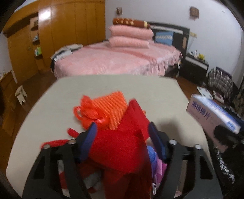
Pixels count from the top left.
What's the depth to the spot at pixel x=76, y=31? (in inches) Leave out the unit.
81.7
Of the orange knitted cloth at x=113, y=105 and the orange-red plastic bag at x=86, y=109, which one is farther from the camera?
orange knitted cloth
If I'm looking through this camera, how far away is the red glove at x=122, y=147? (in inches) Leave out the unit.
4.2
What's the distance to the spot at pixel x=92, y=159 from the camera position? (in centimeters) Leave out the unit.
8.9
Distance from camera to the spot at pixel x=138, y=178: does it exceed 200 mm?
no
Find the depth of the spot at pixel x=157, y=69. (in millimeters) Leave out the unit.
905
